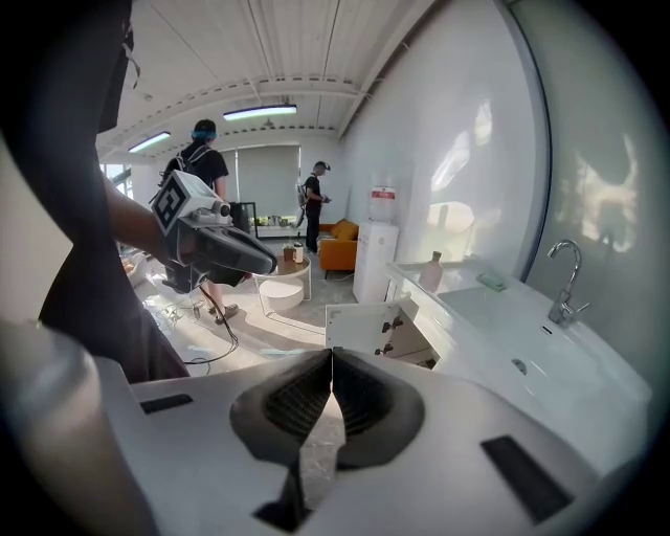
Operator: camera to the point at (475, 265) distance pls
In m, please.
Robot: Approx. 0.619 metres
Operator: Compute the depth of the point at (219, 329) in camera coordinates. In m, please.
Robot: Approx. 1.185 metres
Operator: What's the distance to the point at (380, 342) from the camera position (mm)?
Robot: Approx. 693 millimetres
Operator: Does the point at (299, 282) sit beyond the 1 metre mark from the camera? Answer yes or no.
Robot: Yes
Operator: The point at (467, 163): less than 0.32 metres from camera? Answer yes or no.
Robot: No
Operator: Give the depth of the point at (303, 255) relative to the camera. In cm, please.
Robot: Approx. 151.7 centimetres
